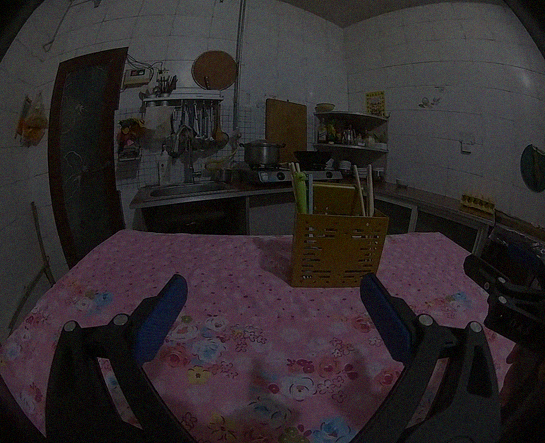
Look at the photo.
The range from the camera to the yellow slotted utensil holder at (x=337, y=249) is 0.316 meters.
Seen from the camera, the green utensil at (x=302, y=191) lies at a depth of 0.353 meters.
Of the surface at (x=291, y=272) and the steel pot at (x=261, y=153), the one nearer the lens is the surface at (x=291, y=272).
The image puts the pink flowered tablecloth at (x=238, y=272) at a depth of 0.365 meters.
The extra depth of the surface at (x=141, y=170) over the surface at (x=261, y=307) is 0.984 meters.
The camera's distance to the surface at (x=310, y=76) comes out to 1.729 meters.
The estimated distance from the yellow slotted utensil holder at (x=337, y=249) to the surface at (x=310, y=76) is 2.034 meters.
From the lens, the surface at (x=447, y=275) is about 0.334 meters away.
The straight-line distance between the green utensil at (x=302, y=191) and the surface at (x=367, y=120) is 1.876 meters.
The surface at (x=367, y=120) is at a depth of 1.744 meters.
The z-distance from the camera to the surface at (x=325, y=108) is 1.764 meters.
